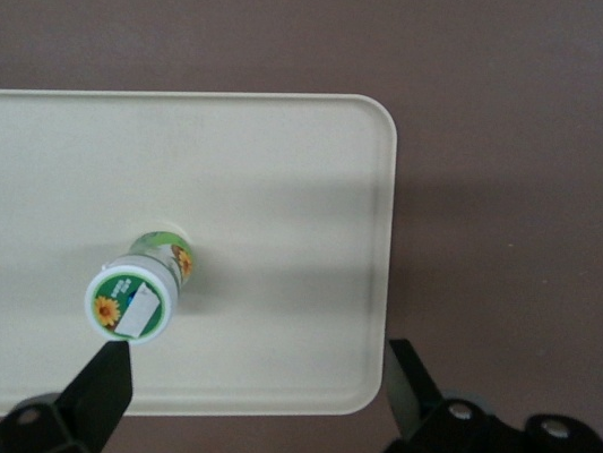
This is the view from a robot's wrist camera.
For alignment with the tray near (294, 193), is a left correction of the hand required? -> nope
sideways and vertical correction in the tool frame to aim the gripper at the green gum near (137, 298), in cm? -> left by 8.4 cm, down by 2.6 cm
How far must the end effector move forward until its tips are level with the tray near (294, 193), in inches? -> approx. 7.7 in
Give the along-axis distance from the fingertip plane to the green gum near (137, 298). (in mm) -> approx. 112 mm
